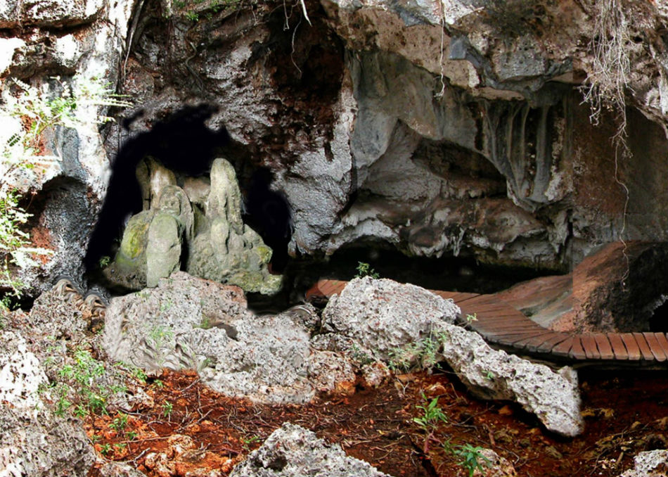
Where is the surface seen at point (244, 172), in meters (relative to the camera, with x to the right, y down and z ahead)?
(-1.06, -0.79, 8.54)

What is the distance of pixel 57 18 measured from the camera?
5.29 metres

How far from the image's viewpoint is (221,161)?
776 cm

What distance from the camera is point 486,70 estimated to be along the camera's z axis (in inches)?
241

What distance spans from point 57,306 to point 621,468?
4.23m

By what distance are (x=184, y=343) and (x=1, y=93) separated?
2206mm

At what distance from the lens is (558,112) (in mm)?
7395

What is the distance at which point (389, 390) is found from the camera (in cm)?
504

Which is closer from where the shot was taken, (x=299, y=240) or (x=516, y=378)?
(x=516, y=378)

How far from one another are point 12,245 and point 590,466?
3585 millimetres

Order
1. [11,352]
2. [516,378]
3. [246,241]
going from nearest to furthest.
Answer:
[11,352] → [516,378] → [246,241]

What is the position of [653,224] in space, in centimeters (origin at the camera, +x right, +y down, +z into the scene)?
(312, -14, 703)

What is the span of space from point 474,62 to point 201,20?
266 cm

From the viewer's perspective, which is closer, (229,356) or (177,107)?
(229,356)

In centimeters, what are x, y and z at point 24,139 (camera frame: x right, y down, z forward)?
(-167, -53, 388)

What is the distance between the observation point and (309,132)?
8156 millimetres

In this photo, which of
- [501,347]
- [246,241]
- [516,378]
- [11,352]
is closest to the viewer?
[11,352]

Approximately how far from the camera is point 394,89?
793cm

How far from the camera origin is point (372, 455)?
4121 millimetres

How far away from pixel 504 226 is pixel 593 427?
4054 millimetres

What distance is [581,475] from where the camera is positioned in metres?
4.10

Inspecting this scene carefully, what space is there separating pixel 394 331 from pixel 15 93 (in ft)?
10.7
